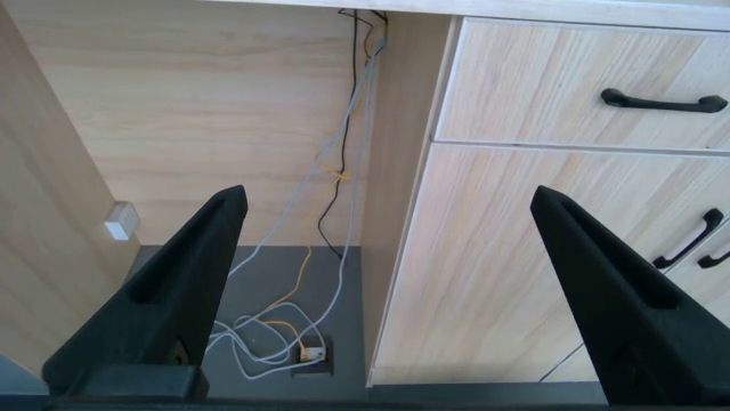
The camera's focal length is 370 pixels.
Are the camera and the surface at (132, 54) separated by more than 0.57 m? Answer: yep
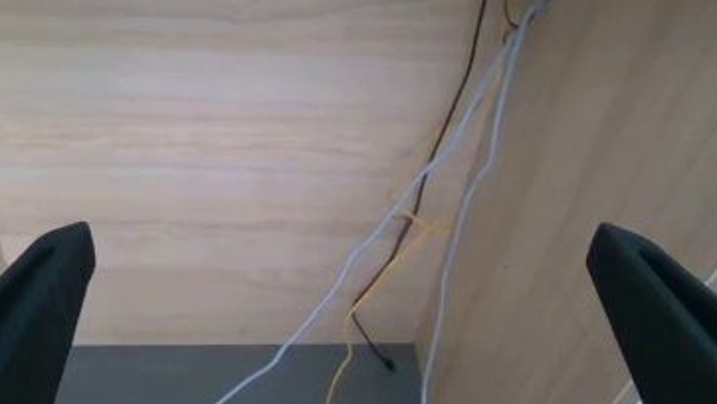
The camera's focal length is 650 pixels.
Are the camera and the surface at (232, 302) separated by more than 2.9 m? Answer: nope
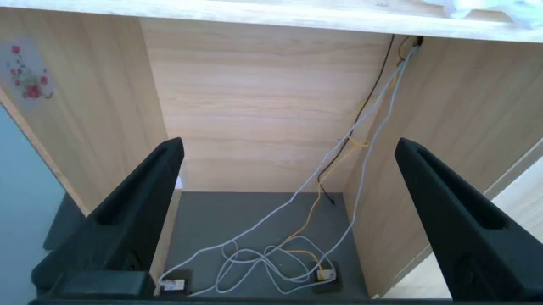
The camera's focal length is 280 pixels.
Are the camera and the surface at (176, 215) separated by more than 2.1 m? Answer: nope
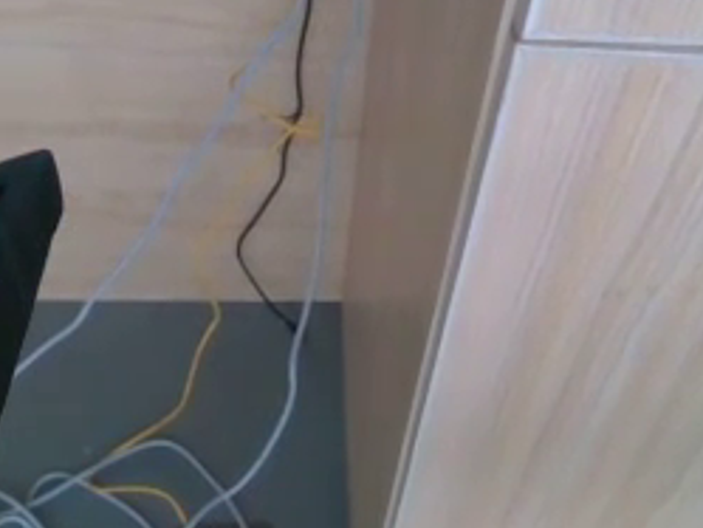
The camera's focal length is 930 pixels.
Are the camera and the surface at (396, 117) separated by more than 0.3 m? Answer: yep
